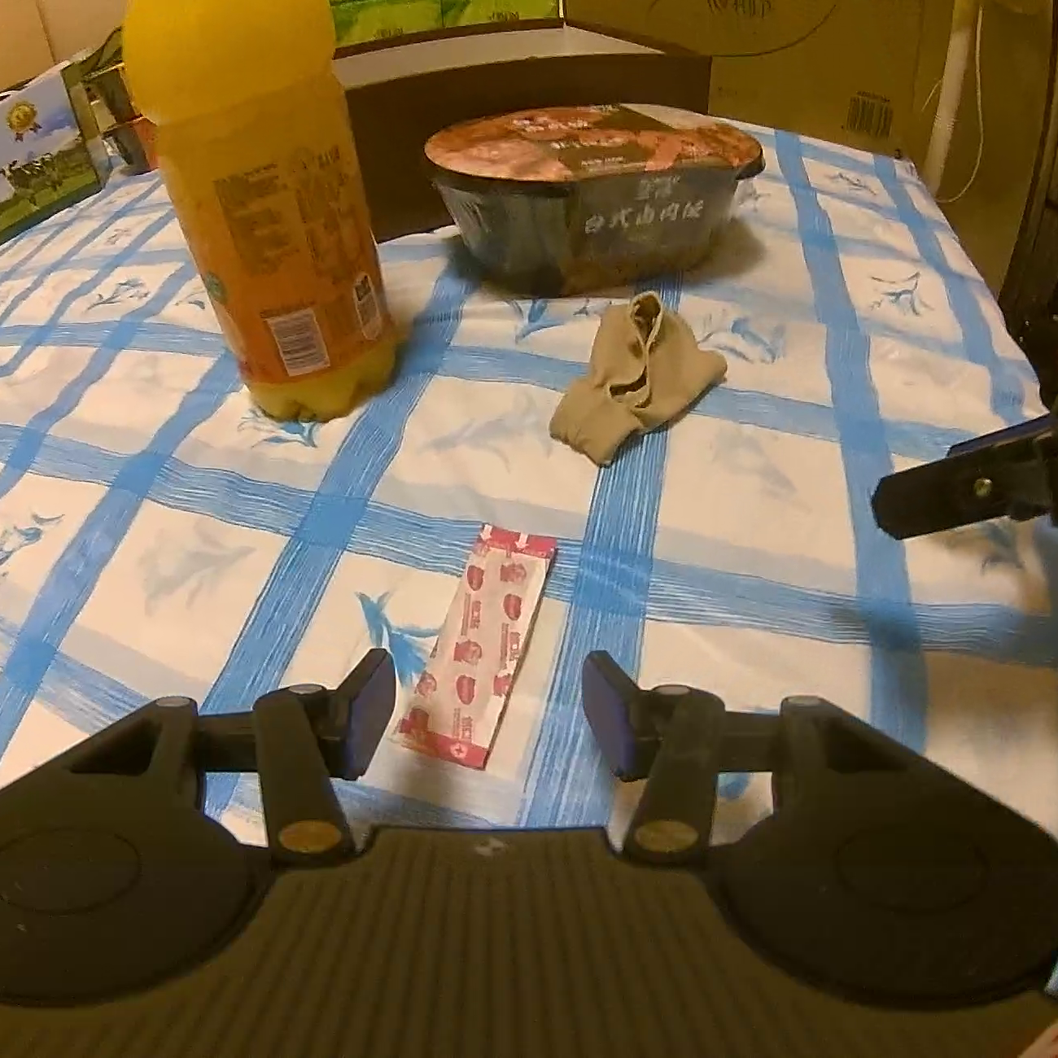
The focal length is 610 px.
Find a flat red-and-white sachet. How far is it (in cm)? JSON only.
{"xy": [489, 644], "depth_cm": 20.6}
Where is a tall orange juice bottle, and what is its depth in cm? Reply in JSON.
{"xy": [277, 204], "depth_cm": 20.7}
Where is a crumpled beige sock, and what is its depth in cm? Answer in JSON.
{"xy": [636, 383], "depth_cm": 26.5}
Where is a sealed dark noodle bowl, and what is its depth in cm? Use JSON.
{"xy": [587, 204], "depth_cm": 27.4}
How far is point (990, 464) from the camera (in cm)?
11.2
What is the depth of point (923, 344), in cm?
29.9
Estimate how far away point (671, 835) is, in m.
0.061
